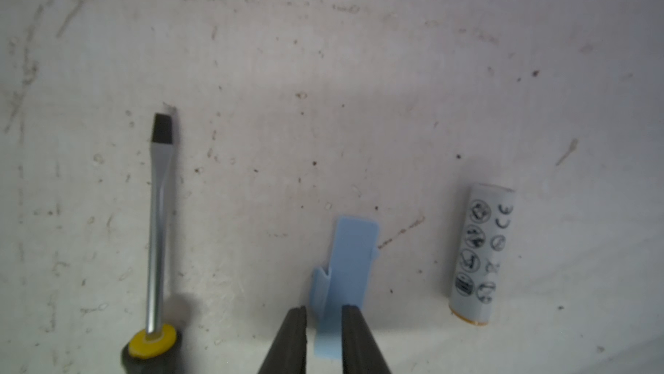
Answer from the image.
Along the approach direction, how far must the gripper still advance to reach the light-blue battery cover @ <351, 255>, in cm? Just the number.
1.2
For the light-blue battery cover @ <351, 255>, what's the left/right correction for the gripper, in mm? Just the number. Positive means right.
11
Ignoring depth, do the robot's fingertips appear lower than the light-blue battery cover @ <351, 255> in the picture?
yes
